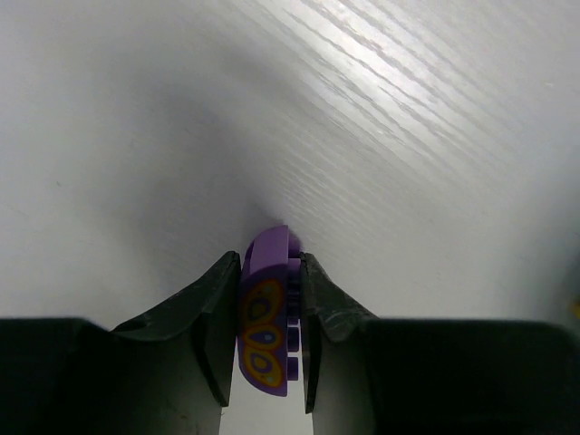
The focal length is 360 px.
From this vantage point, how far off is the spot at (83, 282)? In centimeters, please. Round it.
16
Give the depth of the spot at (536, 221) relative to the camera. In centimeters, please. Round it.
15
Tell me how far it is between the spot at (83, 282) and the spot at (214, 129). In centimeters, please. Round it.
9
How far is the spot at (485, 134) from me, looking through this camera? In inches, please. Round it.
5
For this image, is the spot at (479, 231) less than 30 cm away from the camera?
yes
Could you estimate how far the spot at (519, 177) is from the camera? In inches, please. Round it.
6
